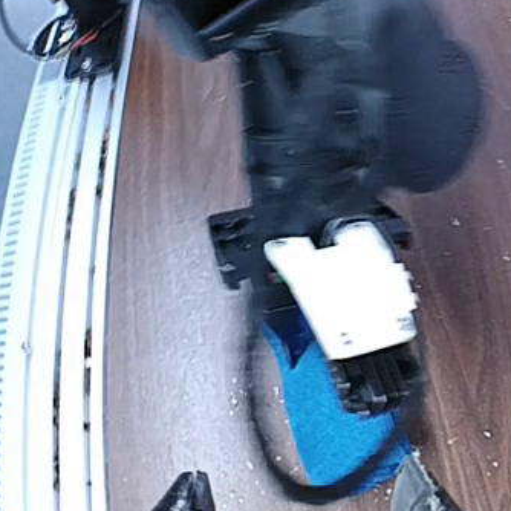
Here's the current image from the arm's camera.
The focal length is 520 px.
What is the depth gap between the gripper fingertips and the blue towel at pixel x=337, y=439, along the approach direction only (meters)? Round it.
0.16
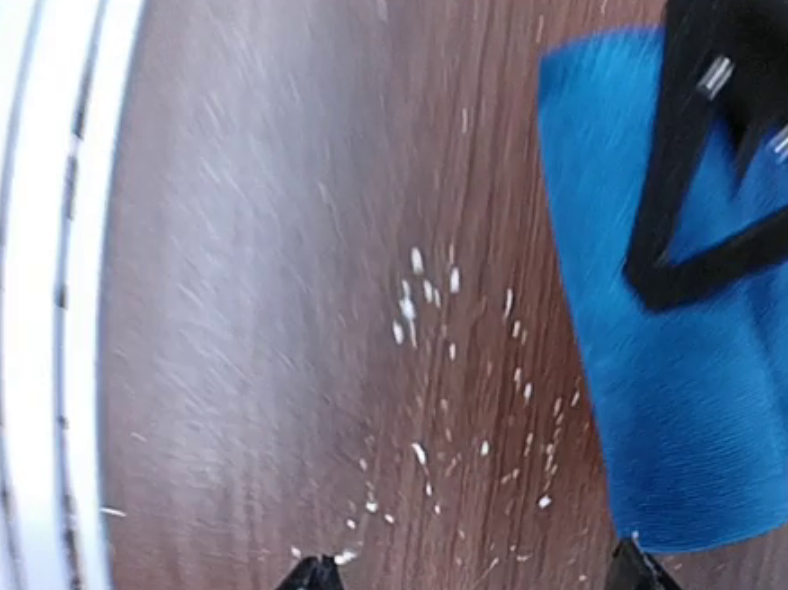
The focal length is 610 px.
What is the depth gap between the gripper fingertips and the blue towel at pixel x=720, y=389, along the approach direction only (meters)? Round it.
0.06
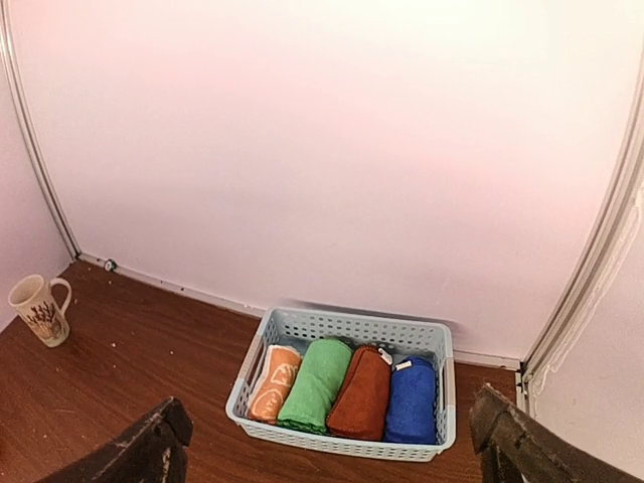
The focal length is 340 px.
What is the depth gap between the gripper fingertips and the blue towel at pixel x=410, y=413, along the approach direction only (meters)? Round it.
0.22
